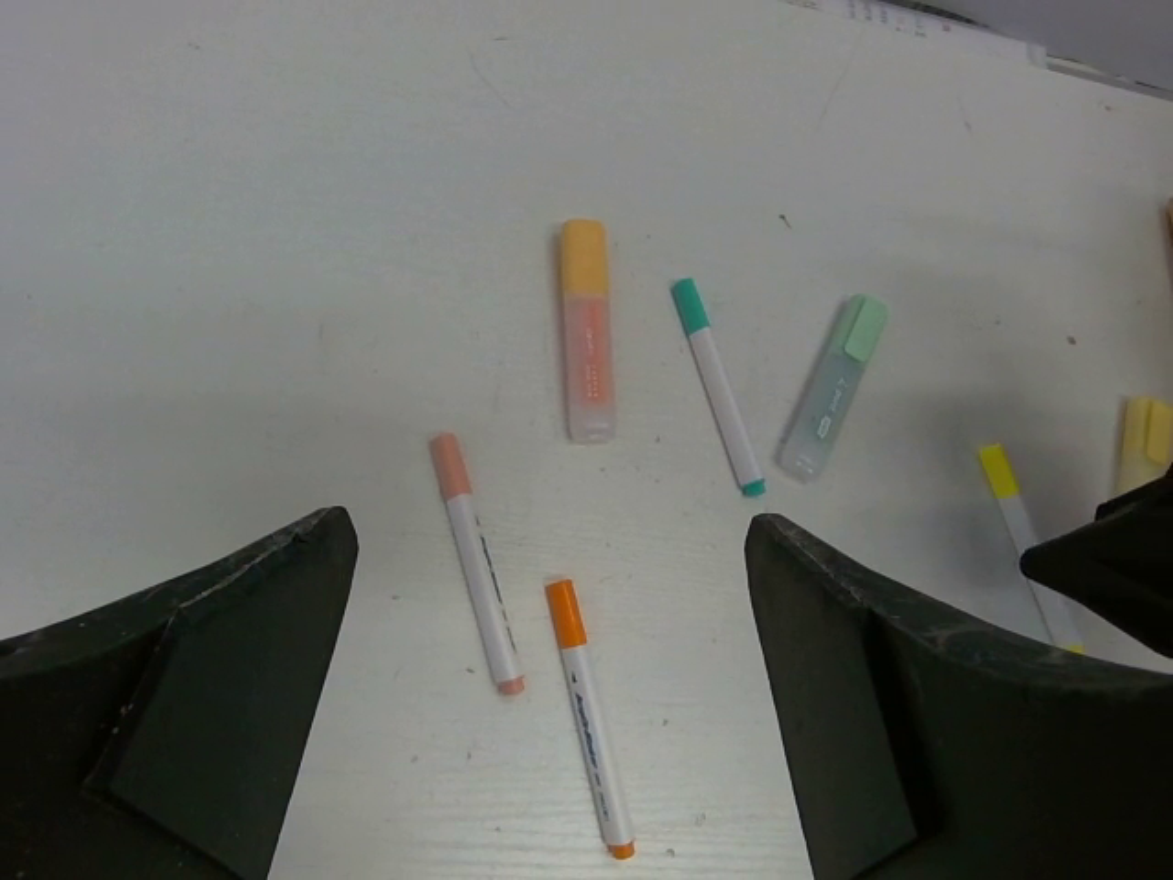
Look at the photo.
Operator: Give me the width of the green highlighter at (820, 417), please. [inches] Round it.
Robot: Best guess: 1 in.
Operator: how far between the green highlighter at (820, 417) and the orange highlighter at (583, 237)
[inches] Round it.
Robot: Estimated: 6 in.
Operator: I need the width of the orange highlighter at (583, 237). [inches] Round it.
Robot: Looks like 1 in.
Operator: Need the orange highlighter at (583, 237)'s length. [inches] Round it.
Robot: 5 in or so.
